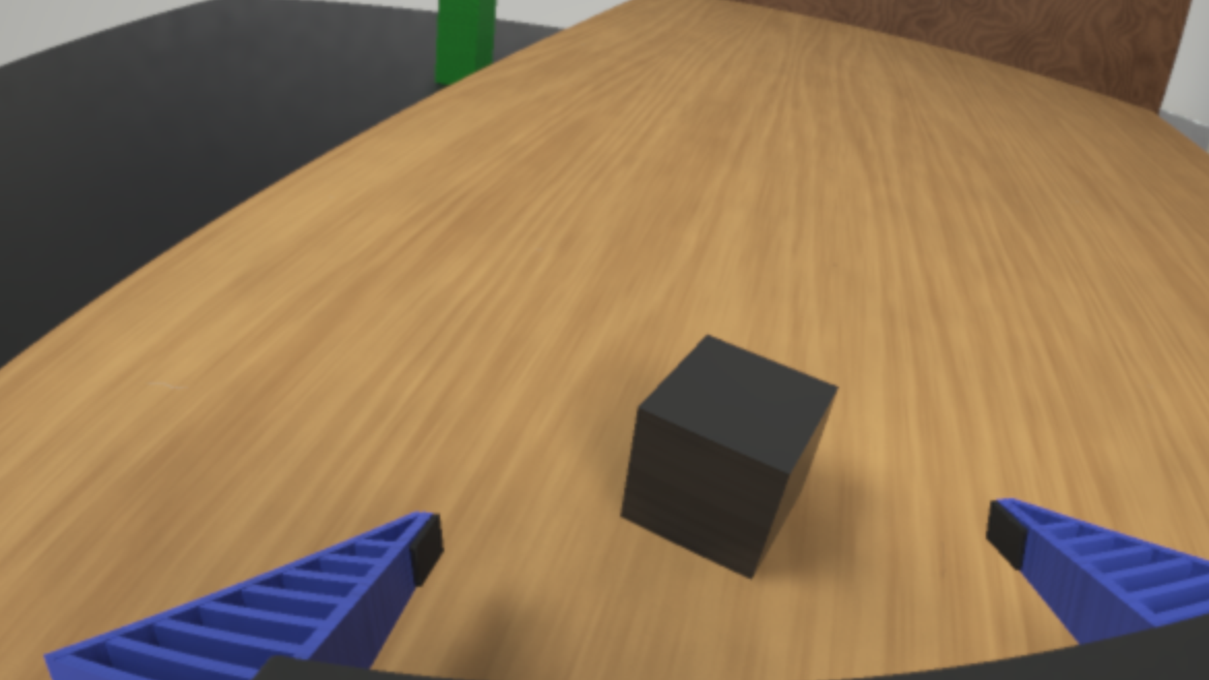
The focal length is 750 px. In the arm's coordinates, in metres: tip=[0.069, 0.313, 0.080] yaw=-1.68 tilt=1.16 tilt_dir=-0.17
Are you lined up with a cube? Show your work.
Cube: at (724, 453)
Going straight down, the gripper lands at: (691, 631)
Offset right in the image ≈ 0.002 m
Offset up in the image ≈ 0.022 m
Image right, in the arm's axes = (cos(yaw), sin(yaw)) = (cos(-1.68), sin(-1.68)) = (-0.109, -0.994)
Image up, in the arm's axes = (-sin(yaw), cos(yaw)) = (0.994, -0.109)
Move = offset right · image right + offset up · image up = 0.002 · (-0.109, -0.994) + 0.022 · (0.994, -0.109) = (0.022, -0.004) m
New position = tip + move = (0.069, 0.313) + (0.022, -0.004) = (0.091, 0.309) m
Distance to move = √(0.022² + (-0.004)²) = 0.022 m
Lined up (within 0.02 m)? 0.022 ≥ 0.02, so no
